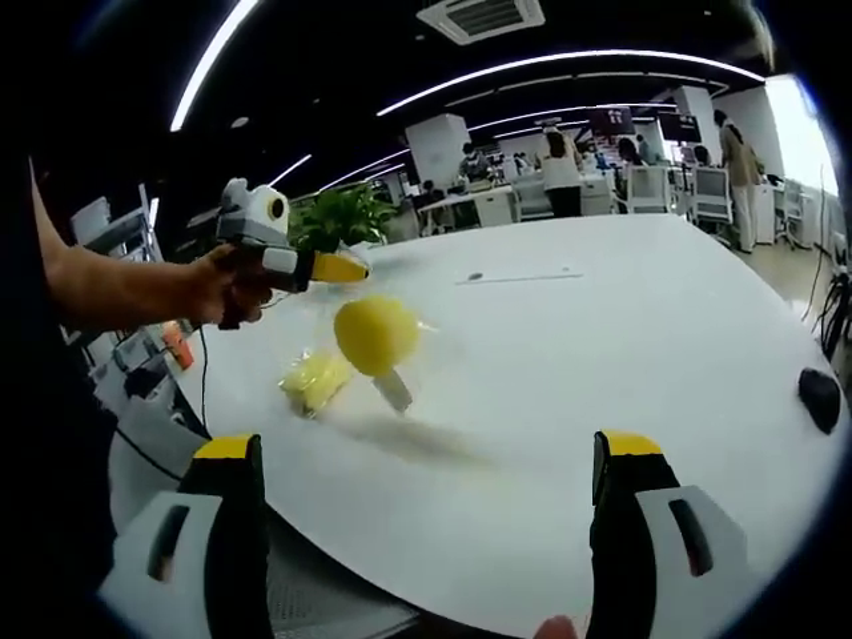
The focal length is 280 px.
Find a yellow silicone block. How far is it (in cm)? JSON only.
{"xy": [377, 332], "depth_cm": 25.0}
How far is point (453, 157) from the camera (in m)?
5.08
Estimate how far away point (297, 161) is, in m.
4.60
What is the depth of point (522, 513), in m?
0.17
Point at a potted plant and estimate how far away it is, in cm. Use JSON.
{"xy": [348, 216], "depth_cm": 80.4}
